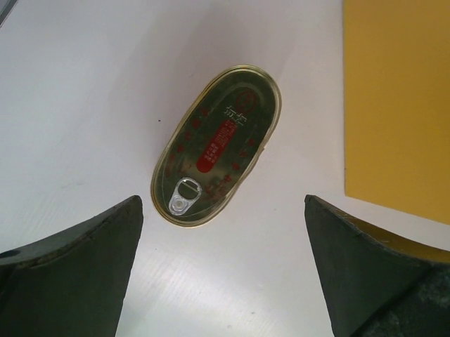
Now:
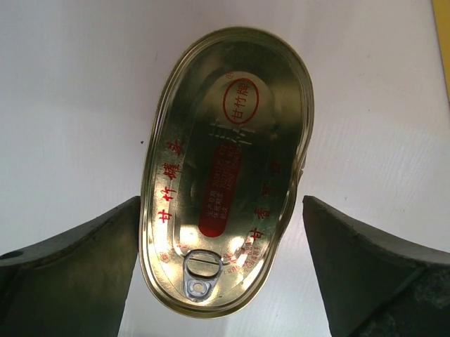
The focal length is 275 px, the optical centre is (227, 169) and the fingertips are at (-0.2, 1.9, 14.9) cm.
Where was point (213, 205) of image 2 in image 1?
[210, 152]
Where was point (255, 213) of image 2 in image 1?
[231, 165]
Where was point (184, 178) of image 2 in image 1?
[201, 131]
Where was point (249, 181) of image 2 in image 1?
[235, 145]
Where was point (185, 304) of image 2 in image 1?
[168, 212]
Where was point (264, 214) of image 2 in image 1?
[236, 167]
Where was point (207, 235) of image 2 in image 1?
[199, 170]
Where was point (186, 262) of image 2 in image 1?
[178, 184]
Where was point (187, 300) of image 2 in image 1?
[169, 209]
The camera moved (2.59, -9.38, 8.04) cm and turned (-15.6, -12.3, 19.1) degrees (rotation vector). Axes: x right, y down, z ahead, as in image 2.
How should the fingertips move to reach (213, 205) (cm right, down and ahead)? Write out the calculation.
Match in image 1: (210, 152)
Lens distortion: small
With the camera's turn undone = (210, 152) rotated by (15.6, 12.3, -19.1) degrees = (251, 71)
Disparity in y = 71 − 205 = -134 px
Pixels from centre = 71 − 169 = -98 px
Depth = (focal length × move down − pixels from centre × move ahead) ÷ disparity = (275 × (-9.38) − (-98) × 8.04) ÷ (-134) = (-2579.5 − (-787.92)) ÷ (-134) = -1791.58 ÷ (-134) = 13.4 cm
Right of the camera = (x − centre x) × depth ÷ focal length = (213 − 227) × 13.4 ÷ 275 = -0.7 cm
Down from the camera = (y − centre y) × depth ÷ focal length = (205 − 169) × 13.4 ÷ 275 = 1.8 cm
Offset = (right, down, depth) − fingertips = (-0.7, 1.8, 13.4) − (-0.2, 1.9, 14.9) = (-0.5, -0.1, -1.5) cm
Between the fingers? maybe
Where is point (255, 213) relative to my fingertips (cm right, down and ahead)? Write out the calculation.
Match in image 1: (231, 165)
Lens distortion: small
With the camera's turn undone = (231, 165) rotated by (15.6, 12.3, -19.1) degrees = (277, 76)
Disparity in y = 76 − 213 = -137 px
Pixels from centre = 76 − 169 = -93 px
Depth = (focal length × move down − pixels from centre × move ahead) ÷ disparity = (275 × (-9.38) − (-93) × 8.04) ÷ (-137) = (-2579.5 − (-747.72)) ÷ (-137) = -1831.78 ÷ (-137) = 13.4 cm
Right of the camera = (x − centre x) × depth ÷ focal length = (255 − 227) × 13.4 ÷ 275 = 1.4 cm
Down from the camera = (y − centre y) × depth ÷ focal length = (213 − 169) × 13.4 ÷ 275 = 2.1 cm
Offset = (right, down, depth) − fingertips = (1.4, 2.1, 13.4) − (-0.2, 1.9, 14.9) = (1.6, 0.2, -1.5) cm
Between the fingers? yes
